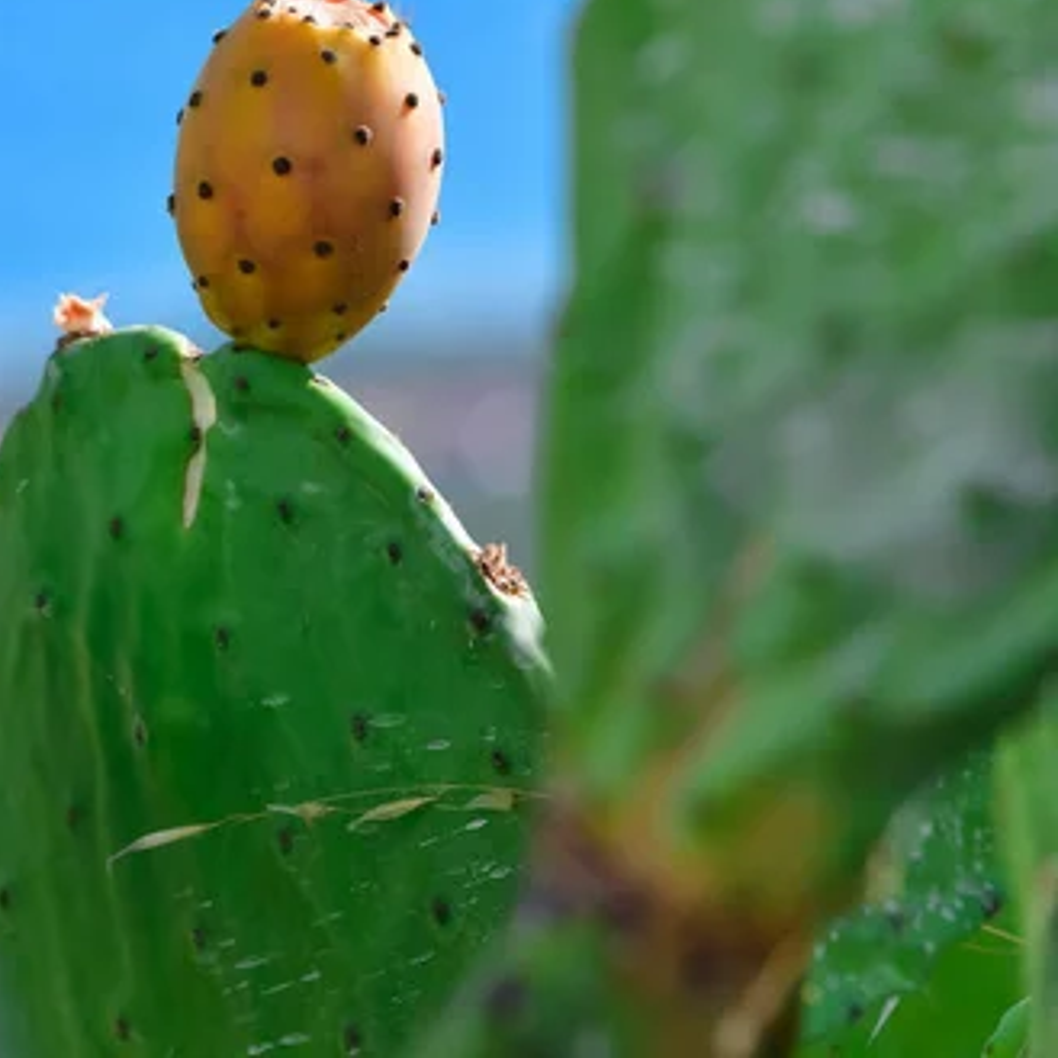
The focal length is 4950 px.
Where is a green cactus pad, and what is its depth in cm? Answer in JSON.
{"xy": [233, 715], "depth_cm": 97.2}
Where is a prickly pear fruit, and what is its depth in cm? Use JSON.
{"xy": [307, 168], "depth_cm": 99.9}
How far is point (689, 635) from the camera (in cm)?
67.5
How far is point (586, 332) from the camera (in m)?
0.693
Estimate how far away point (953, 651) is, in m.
0.663
